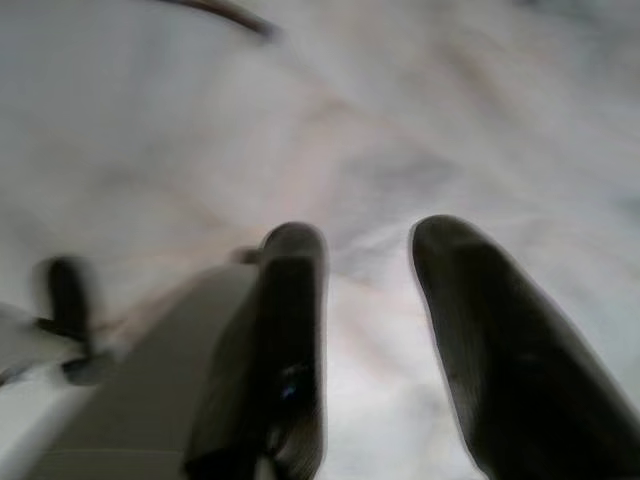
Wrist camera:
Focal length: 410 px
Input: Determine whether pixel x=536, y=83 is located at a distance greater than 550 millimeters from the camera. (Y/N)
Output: Y
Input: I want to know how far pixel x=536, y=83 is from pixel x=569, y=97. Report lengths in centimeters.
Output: Close to 7 centimeters.
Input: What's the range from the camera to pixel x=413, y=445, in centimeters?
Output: Maybe 62 centimeters.
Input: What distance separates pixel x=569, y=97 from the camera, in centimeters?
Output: Maybe 73 centimeters.
